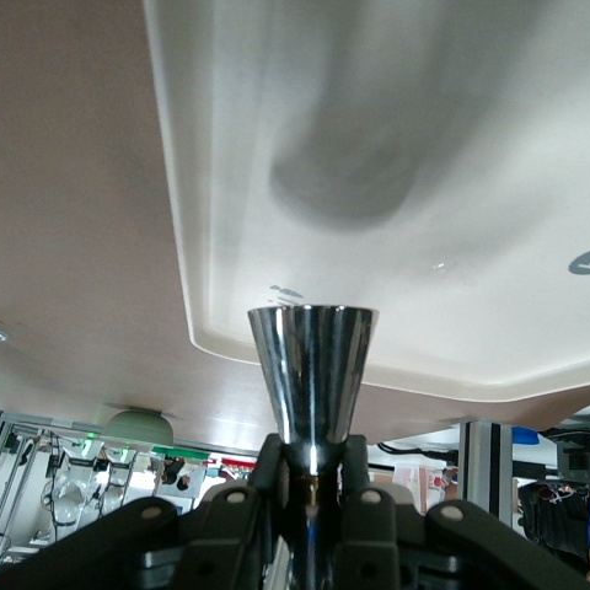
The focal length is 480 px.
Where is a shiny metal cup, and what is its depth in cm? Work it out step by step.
Pixel: (311, 347)
Opposite edges: (312, 306), (312, 475)
Apparent size = 475 - 306 = 169 px
Real size ≈ 4.8 cm
Distance = focal length * real size / apparent size = 480 * 4.8 / 169 = 13.6 cm
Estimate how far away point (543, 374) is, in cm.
29.8
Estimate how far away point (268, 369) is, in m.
0.138
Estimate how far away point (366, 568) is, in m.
0.086
